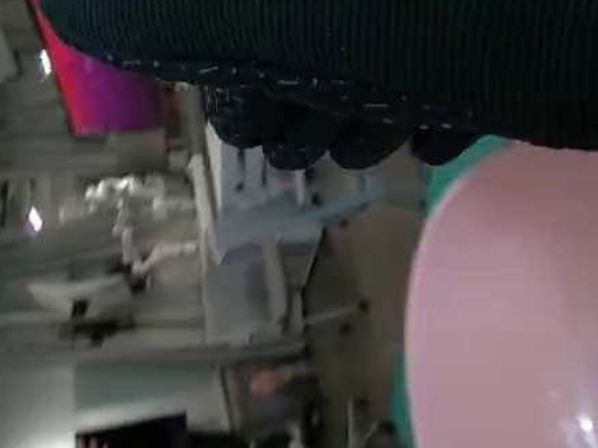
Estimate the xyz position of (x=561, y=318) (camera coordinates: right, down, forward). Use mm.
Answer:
(101, 36, 211)

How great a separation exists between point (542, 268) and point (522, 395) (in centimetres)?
5.4

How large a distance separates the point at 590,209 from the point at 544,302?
0.048 meters

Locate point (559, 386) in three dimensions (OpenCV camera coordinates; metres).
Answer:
(0.102, 0.064, 0.215)

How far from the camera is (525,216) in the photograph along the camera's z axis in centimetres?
20.1

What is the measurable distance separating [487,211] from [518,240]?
0.054 ft

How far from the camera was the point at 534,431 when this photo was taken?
0.219 m

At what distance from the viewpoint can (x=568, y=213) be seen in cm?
18.8

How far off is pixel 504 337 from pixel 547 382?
23 millimetres

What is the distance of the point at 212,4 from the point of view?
6.2 centimetres

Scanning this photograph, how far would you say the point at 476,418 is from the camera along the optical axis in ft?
0.749

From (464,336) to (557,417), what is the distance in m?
0.046

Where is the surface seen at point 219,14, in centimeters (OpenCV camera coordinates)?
(-0.9, -2.4, 6.2)

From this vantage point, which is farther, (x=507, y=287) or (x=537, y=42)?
(x=507, y=287)

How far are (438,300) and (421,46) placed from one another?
7.50 inches

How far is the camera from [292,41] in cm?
6.0

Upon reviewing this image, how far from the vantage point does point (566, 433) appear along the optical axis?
0.700 feet

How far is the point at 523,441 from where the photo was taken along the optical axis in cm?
21.9

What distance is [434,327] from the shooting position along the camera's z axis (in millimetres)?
235

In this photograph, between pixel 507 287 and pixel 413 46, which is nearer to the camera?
pixel 413 46
